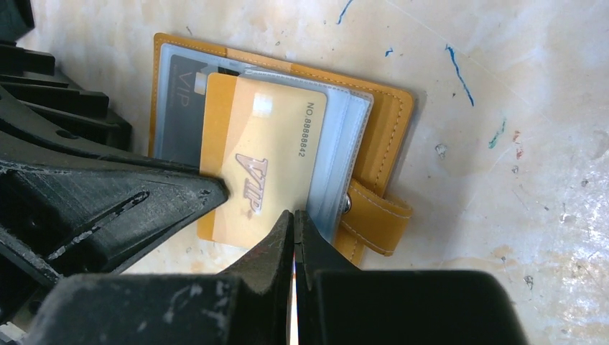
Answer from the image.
**Question:** What distance separates the point at column 359, row 92 from the camera?
**Answer:** 13.0 cm

**Question:** What distance separates the point at column 322, row 62 from the camera?
**Answer:** 14.3 cm

**Question:** What distance separates the point at column 500, row 184 from the camera?
**Answer:** 11.2 cm

**Question:** What distance separates the point at column 230, row 187 from the camera?
**Answer:** 15.6 cm

